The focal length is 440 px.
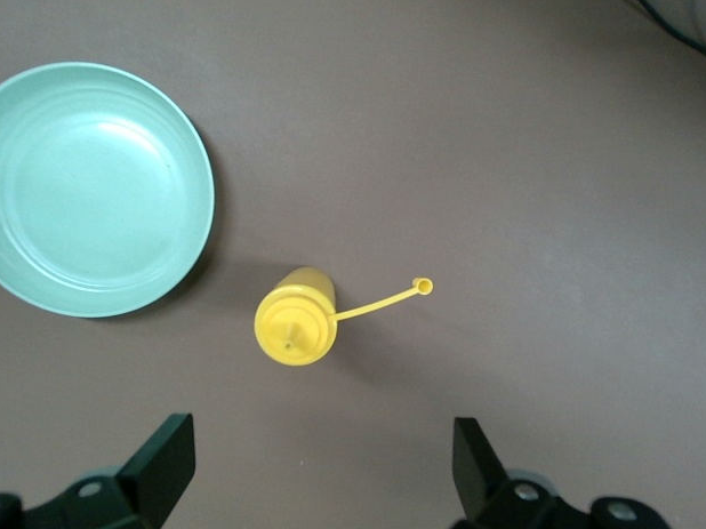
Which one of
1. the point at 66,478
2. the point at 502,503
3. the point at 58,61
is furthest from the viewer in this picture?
the point at 66,478

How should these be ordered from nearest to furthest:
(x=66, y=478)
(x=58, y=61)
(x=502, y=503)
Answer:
(x=502, y=503) → (x=58, y=61) → (x=66, y=478)

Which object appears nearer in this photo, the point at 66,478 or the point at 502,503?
the point at 502,503

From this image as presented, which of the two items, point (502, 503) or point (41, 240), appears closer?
point (502, 503)

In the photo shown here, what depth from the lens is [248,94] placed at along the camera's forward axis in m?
0.377

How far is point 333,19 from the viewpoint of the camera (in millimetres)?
377

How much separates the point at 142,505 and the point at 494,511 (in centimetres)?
8.8

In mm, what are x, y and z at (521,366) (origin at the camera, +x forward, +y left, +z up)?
(413, -159, -96)

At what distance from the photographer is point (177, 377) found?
392 millimetres

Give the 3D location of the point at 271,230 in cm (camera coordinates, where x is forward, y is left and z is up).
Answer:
(38.7, 7.1, 3.0)

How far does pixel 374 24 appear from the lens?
0.379 meters

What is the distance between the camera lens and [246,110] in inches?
14.87

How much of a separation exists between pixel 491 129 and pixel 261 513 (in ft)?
1.345

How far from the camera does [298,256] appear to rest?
390 mm

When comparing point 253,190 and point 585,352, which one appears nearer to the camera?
point 253,190

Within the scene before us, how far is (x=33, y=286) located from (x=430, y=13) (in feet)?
1.324

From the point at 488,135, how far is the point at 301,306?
0.829 feet

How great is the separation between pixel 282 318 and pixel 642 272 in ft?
1.176

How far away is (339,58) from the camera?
14.95 inches

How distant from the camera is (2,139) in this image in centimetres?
35.4

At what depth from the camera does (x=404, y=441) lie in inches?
16.19

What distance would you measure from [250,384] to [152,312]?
107mm

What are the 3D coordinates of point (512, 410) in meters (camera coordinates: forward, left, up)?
(0.416, -0.151, -0.139)
